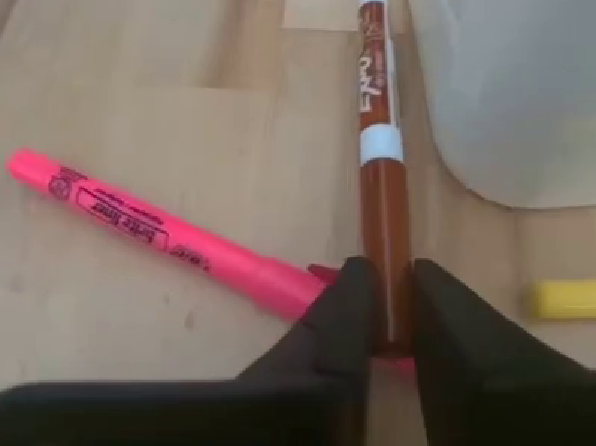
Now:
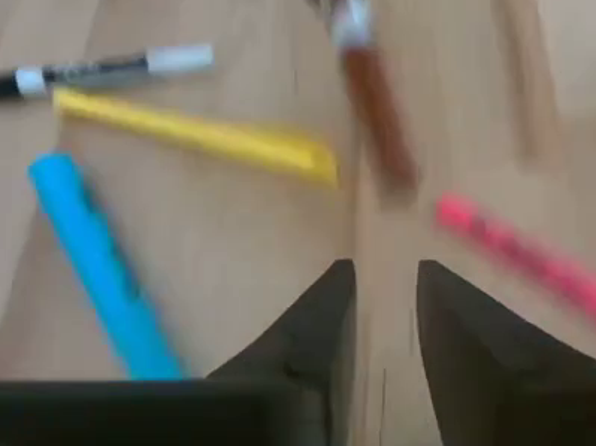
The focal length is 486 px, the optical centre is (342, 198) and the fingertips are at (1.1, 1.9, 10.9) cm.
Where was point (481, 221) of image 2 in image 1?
[66, 177]
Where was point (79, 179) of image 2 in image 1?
out of view
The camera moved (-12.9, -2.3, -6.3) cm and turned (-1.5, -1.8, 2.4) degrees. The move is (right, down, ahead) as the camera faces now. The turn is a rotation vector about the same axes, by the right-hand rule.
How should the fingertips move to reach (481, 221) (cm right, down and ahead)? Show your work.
In image 1: (66, 177)
Lens distortion: small
With the camera's turn undone = (66, 177) rotated by (1.5, 1.8, -2.4) degrees = (85, 176)
Shift in x = 85 − 481 = -396 px
Pixels from centre = 85 − 342 = -257 px
Depth = (focal length × move right − pixels from centre × move ahead) / shift = (486 × (-12.9) − (-257) × (-6.3)) / (-396) = (-6269.4 − 1619.1) / (-396) = -7888.5 / (-396) = 19.9 cm
Right of the camera = (x − centre x) × depth / focal length = (481 − 342) × 19.9 / 486 = 5.7 cm
Down from the camera = (y − centre y) × depth / focal length = (221 − 198) × 19.9 / 486 = 0.9 cm
From the fingertips = (right, down, depth) − fingertips = (5.7, 0.9, 19.9) − (1.1, 1.9, 10.9) = (4.6, -1.0, 9.0) cm
Is that point where the fingertips would close? no
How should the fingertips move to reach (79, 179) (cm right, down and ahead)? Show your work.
In image 1: out of view, so can't triangulate
Depth by eye ≈ 19.3 cm
Right of the camera = (x − centre x) × depth / focal length = (79 − 342) × 19.3 / 486 = -10.4 cm
Down from the camera = (y − centre y) × depth / focal length = (179 − 198) × 19.3 / 486 = -0.8 cm
From the fingertips = (right, down, depth) − fingertips = (-10.4, -0.8, 19.3) − (1.1, 1.9, 10.9) = (-11.5, -2.7, 8.4) cm
Is that point where the fingertips would close? no
